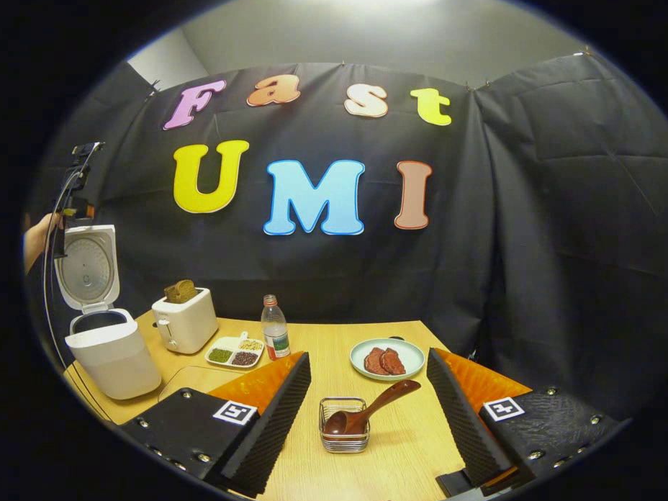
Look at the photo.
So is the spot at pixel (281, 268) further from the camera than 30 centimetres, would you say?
yes

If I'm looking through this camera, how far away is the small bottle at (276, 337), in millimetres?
roughly 495 millimetres

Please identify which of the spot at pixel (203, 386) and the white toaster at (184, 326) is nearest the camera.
the spot at pixel (203, 386)

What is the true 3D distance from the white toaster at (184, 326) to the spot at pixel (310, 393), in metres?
roughly 0.386 metres

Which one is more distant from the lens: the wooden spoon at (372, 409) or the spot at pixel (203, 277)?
the spot at pixel (203, 277)

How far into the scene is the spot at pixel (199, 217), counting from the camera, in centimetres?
roughly 76.2 centimetres

